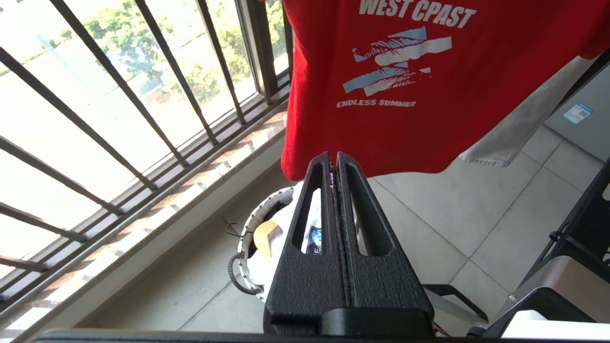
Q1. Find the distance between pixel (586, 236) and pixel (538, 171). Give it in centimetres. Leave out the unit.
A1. 115.2

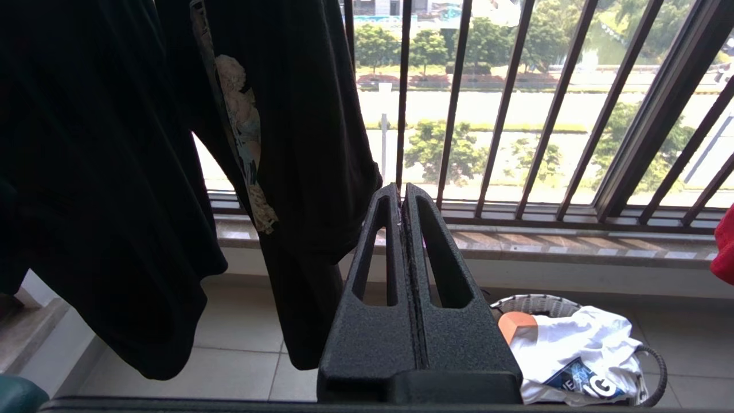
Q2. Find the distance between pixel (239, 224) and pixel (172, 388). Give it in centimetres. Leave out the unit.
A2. 58.0

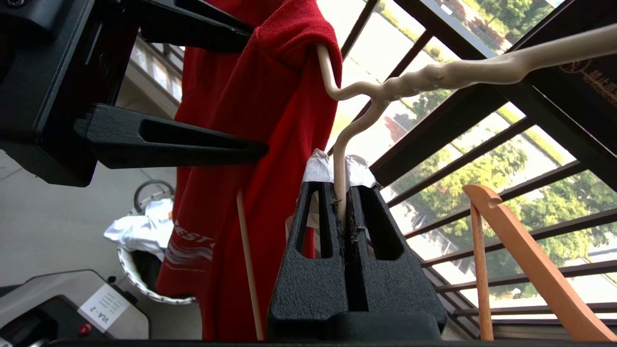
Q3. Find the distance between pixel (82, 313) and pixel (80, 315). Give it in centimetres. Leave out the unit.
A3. 0.8

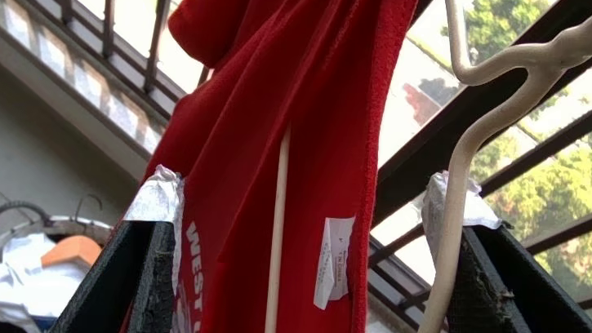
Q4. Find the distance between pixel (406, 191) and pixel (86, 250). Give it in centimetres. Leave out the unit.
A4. 63.6

